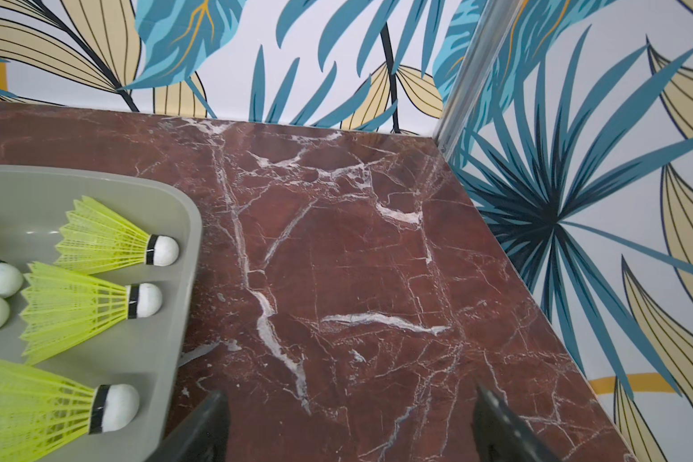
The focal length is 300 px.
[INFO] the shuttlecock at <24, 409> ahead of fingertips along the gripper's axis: 43 mm.
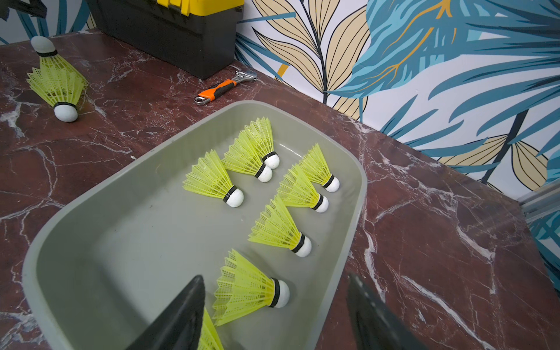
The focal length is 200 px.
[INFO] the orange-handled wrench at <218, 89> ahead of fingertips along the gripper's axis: 414 mm.
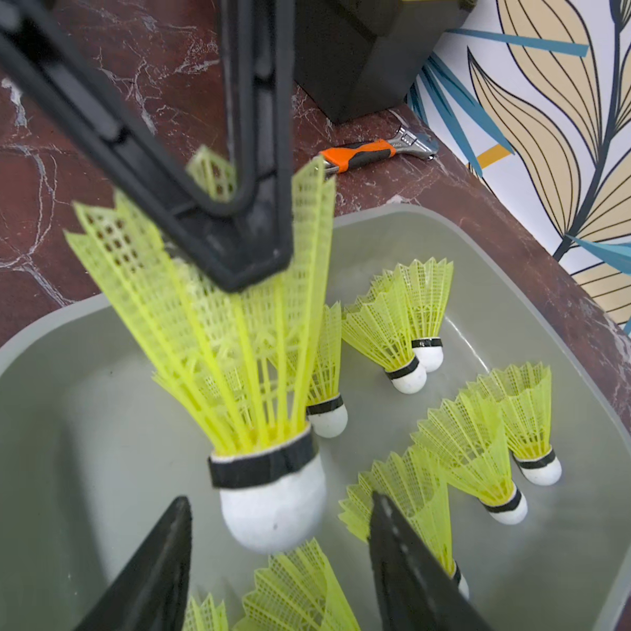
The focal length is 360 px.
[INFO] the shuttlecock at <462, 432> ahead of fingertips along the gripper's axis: 136 mm.
